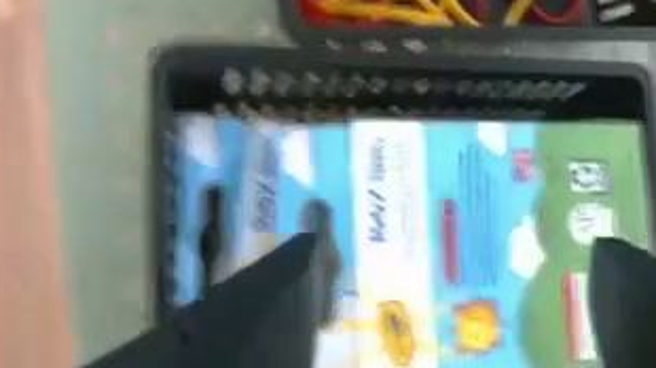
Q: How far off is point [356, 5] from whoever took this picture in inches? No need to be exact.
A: Estimated at 8 inches.
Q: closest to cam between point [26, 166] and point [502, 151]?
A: Point [502, 151] is the nearer one.
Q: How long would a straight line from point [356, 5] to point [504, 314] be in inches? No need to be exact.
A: That's roughly 4 inches.
